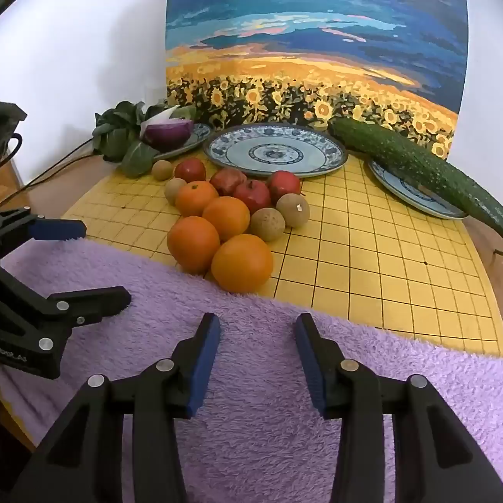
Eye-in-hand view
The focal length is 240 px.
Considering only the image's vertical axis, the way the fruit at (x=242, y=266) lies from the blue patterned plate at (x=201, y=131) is down.
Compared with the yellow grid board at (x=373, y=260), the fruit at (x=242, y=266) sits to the left in the photo.
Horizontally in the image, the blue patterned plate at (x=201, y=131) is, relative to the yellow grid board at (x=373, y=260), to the left.
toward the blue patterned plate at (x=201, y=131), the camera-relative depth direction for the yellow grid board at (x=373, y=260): farther
